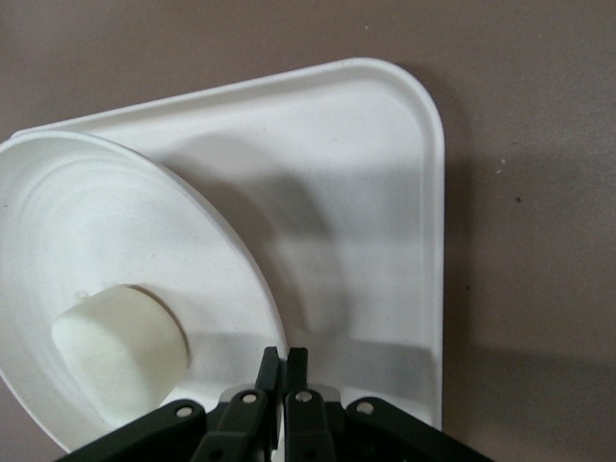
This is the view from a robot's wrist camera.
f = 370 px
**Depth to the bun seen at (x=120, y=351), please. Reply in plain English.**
The depth is 15.7 cm.

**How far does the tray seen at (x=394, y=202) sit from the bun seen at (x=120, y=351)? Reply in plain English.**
Close to 12.9 cm.

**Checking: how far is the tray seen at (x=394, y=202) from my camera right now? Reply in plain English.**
Looks like 14.3 cm.

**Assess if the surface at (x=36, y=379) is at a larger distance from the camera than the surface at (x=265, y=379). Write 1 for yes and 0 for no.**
1

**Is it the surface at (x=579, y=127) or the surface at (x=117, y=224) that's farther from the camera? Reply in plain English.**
I'd go with the surface at (x=117, y=224).

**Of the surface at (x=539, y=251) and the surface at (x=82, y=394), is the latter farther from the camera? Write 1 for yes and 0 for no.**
1

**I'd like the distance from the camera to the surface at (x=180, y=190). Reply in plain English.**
I'd say 13.9 cm.

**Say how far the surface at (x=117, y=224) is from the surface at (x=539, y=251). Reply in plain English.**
Best guess: 18.0 cm.

